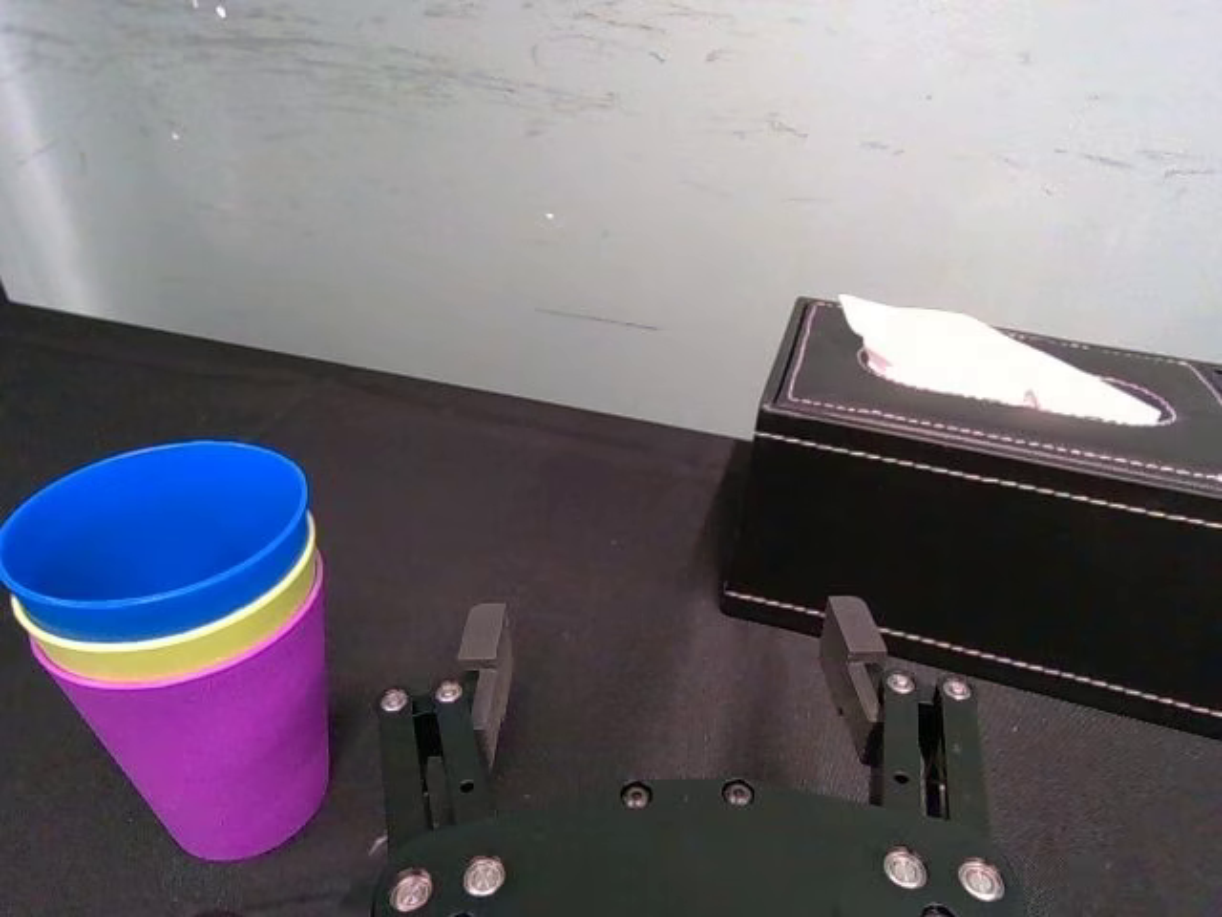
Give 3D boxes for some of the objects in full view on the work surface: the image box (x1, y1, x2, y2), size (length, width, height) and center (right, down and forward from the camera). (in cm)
- purple cup: [31, 556, 328, 862]; [5.7, 1.8, 8.1]; [-9.4, 7.8, 18.9] cm

